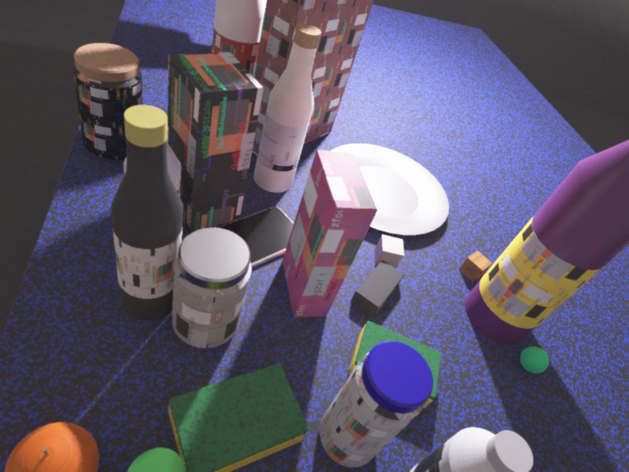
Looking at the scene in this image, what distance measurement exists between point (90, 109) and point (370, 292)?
0.422m

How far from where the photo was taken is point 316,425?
0.437 meters

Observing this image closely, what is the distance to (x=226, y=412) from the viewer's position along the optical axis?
39.6cm

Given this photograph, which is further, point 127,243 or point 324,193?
point 324,193

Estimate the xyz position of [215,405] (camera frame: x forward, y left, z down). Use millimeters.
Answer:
(398, 90, 153)

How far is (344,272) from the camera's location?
1.543 ft

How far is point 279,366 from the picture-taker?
0.440 m

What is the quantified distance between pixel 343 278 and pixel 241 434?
0.601ft

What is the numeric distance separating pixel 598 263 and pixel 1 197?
65.34 inches

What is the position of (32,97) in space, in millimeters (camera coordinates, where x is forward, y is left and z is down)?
(1836, 1170, -576)

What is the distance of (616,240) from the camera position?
1.414 ft

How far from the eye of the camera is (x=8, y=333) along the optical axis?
0.423m

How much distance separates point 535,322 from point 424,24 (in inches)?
45.30

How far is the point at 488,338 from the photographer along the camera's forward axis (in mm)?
570

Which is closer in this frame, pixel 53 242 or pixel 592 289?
pixel 53 242

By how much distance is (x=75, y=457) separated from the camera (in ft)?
1.060

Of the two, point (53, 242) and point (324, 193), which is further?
point (53, 242)
